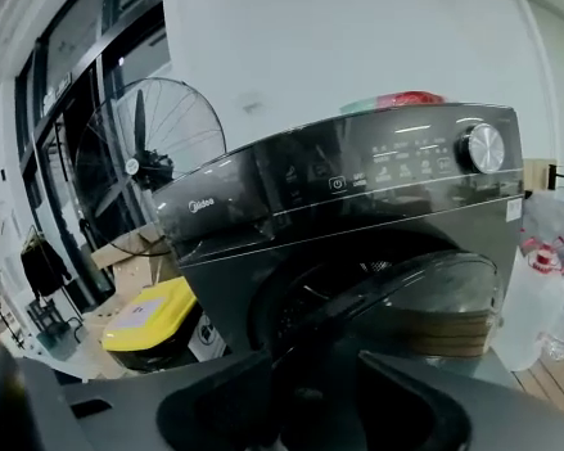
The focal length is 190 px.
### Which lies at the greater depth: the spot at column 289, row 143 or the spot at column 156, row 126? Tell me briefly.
The spot at column 156, row 126, by depth.

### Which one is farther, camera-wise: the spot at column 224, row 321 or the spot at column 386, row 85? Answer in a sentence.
The spot at column 386, row 85 lies farther out.

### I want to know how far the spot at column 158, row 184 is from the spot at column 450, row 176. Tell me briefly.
97.8 cm or so.

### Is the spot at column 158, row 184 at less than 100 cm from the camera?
Yes

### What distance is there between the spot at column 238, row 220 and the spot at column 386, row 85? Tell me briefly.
98.6 cm or so.

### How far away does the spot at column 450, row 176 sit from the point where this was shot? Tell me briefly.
Looks like 18.4 cm.

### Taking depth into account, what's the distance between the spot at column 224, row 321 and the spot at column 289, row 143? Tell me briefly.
Best guess: 32.1 cm.

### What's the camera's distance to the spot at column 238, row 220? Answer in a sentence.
It's about 26.2 cm away.

